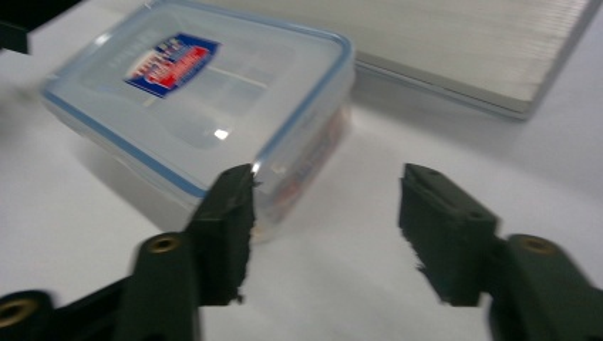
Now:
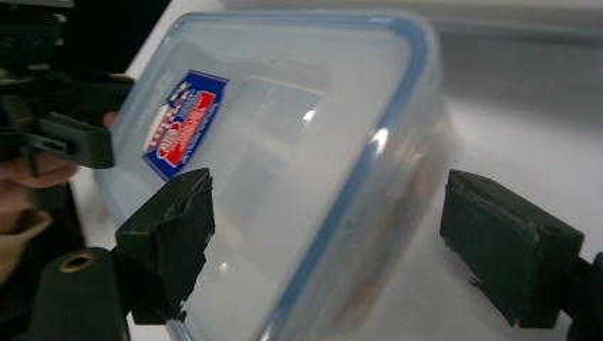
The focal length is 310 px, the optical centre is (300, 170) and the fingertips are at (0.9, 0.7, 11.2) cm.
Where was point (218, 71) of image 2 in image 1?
[209, 37]
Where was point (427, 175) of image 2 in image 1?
[335, 127]
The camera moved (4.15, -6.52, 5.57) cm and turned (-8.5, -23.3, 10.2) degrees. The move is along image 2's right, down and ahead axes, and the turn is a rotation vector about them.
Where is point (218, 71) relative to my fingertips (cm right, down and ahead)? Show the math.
Same point in image 1: (209, 37)
Lens distortion: small
Corrected for the turn = (209, 37) rotated by (8.5, 23.3, -10.2) degrees = (309, -5)
Parallax in x = 309 - 218 = 91 px
Pixels from centre = 309 - 300 = 9 px
Depth = (focal length × move right - pixels from centre × move ahead) / parallax = (310 × 4.15 - 9 × 5.57) / 91 = (1286.5 - 50.13) / 91 = 1236.37 / 91 = 13.6 cm
Right of the camera = (x - centre x) × depth / focal length = (218 - 300) × 13.6 / 310 = -3.6 cm
Down from the camera = (y - centre y) × depth / focal length = (71 - 170) × 13.6 / 310 = -4.3 cm
From the fingertips = (right, down, depth) - fingertips = (-3.6, -4.3, 13.6) - (0.9, 0.7, 11.2) = (-4.5, -5.0, 2.4) cm
Between the fingers? no
